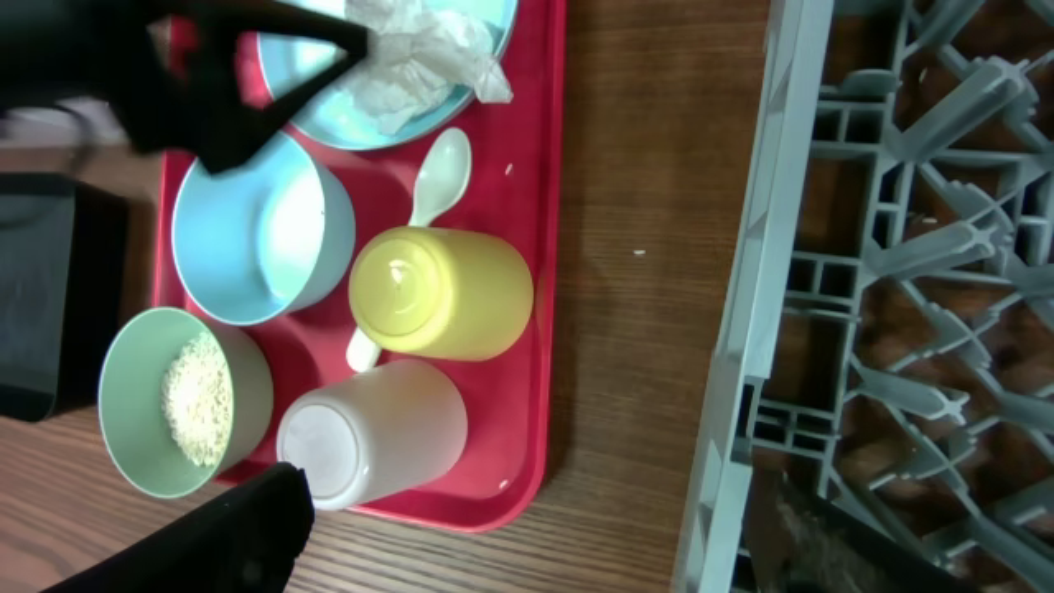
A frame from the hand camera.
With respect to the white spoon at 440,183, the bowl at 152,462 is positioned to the left in the frame.
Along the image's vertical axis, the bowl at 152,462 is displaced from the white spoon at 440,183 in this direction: down.
